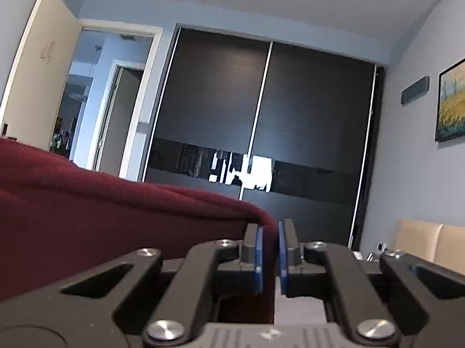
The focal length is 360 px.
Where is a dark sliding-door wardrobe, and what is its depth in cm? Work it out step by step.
Location: (269, 124)
Edges: (157, 112), (372, 159)
Size in pixels = √((372 - 157)² + (159 - 112)²) = 220 px
Real size ≈ 178.2 cm
Distance from the camera = focal length × real size / size in pixels = 360 × 178.2 / 220 = 291.6 cm
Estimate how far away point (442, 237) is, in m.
1.442
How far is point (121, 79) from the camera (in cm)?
393.8
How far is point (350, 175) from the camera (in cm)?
283.6
